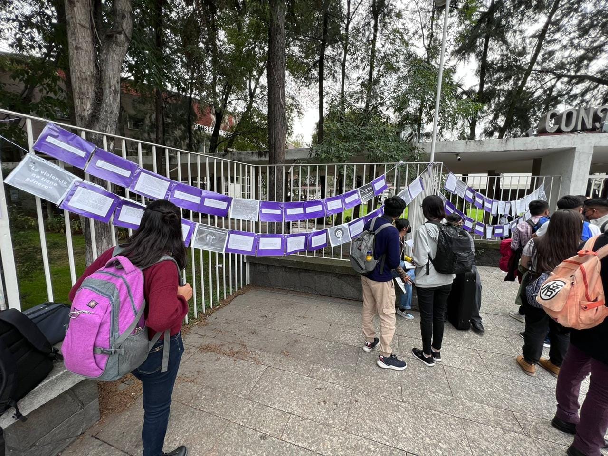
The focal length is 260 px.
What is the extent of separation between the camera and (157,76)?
521 cm

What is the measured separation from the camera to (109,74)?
9.11ft

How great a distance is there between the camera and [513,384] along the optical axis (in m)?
2.60

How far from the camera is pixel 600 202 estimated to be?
304cm

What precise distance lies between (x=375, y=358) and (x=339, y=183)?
4.90 meters

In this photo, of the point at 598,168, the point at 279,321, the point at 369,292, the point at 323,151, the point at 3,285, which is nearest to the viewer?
the point at 3,285

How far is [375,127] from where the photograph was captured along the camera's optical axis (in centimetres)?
649

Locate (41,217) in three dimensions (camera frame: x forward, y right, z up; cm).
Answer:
(200, -199, 8)

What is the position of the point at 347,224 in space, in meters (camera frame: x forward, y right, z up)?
(4.19, 0.69, 0.06)

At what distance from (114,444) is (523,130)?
16351 mm

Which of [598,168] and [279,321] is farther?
[598,168]

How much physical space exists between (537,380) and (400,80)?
6.61 metres

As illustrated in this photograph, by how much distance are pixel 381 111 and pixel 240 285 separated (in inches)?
235

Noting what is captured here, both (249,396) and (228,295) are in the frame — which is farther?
(228,295)

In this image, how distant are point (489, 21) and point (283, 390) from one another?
1606cm

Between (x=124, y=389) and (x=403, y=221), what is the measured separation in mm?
3460

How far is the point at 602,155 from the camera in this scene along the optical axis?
27.5 feet

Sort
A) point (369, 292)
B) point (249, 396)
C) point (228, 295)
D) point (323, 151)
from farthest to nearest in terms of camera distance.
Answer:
point (323, 151) > point (228, 295) > point (369, 292) > point (249, 396)

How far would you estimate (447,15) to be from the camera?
446 centimetres

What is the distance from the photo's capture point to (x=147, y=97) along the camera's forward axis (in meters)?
9.91

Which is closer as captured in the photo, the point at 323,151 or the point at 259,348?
the point at 259,348

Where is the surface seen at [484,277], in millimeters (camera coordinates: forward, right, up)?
(5914, 4046, -1101)

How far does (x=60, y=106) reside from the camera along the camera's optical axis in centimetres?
558
